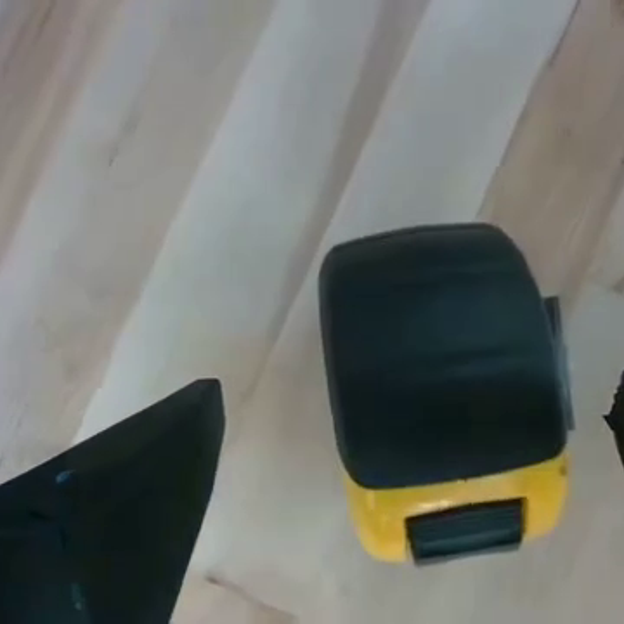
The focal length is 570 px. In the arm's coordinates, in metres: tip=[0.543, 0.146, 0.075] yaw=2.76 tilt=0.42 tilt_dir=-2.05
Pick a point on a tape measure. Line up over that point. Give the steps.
Tape measure: at (444, 390)
Spot straight below the gripper: (439, 405)
Gap right in the image ~ 0.000 m
Gap up in the image ~ 0.003 m
Image right, in the arm's axes = (cos(yaw), sin(yaw)) = (cos(2.76), sin(2.76)) = (-0.928, 0.372)
Image up, in the arm's axes = (-sin(yaw), cos(yaw)) = (-0.372, -0.928)
Move = gap right * image right + gap up * image up = 0.000 * (-0.928, 0.372) + 0.003 * (-0.372, -0.928) = (-0.001, -0.003) m
New position = tip + move = (0.543, 0.146) + (-0.001, -0.003) = (0.542, 0.143) m
Length of the move = sqrt((-0.001)**2 + (-0.003)**2) = 0.003 m
Lined up before moving (within 0.02 m)? 0.003 < 0.02, so yes
